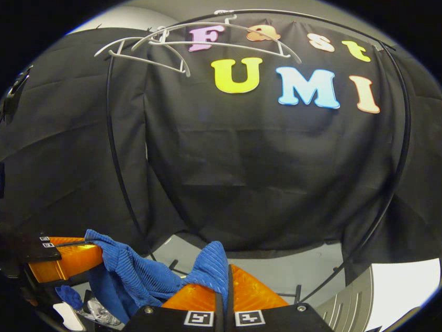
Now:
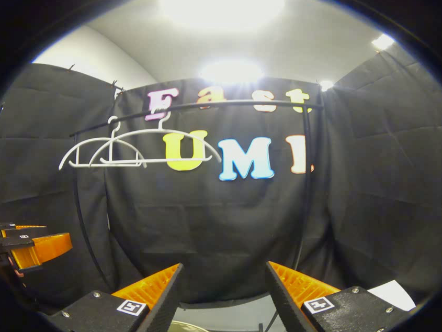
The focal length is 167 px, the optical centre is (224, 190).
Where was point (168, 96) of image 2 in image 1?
[213, 31]
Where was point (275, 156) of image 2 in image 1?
[340, 90]
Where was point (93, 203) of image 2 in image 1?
[129, 131]
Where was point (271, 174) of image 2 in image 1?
[337, 105]
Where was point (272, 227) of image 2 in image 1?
[334, 165]
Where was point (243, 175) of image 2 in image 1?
[306, 101]
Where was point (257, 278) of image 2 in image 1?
[306, 227]
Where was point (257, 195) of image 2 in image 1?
[321, 124]
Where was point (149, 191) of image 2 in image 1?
[196, 114]
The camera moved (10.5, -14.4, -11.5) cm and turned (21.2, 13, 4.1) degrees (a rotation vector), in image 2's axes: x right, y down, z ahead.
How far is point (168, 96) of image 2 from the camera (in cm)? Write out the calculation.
Match in image 1: (213, 31)
Lens distortion: too large to triangulate
Estimated depth ≈ 106.3 cm
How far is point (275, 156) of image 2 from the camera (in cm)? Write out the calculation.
Match in image 1: (340, 90)
Lens distortion: too large to triangulate
Estimated depth ≈ 102.4 cm
